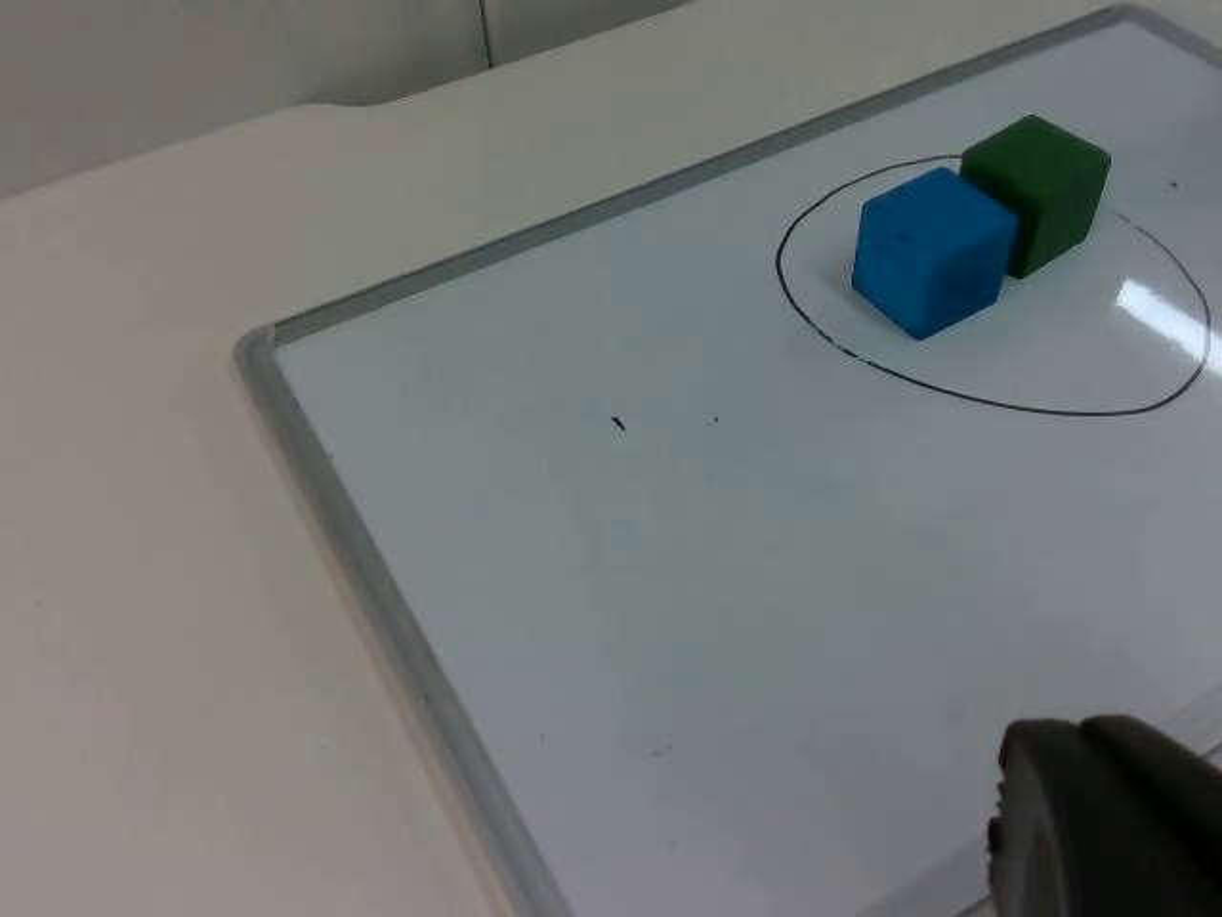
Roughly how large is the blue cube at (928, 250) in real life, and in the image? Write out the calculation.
True span ≈ 8.0 cm
Opposite edges: (864, 205), (996, 299)
Apparent span = sqrt((996 - 864)^2 + (299 - 205)^2) = 162 px
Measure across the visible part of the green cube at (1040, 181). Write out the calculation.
True span ≈ 6.5 cm
Opposite edges: (1010, 127), (1075, 244)
Apparent span = sqrt((1075 - 1010)^2 + (244 - 127)^2) = 134 px
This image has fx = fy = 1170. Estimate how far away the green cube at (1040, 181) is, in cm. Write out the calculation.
Depth = focal length * true span / apparent span = 1170 * 6.5 / 134 = 56.8 cm
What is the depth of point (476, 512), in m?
0.50
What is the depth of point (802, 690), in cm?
43.4
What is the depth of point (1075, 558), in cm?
46.7
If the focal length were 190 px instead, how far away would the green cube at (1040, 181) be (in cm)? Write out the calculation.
Depth = focal length * true span / apparent span = 190 * 6.5 / 134 = 9.2 cm
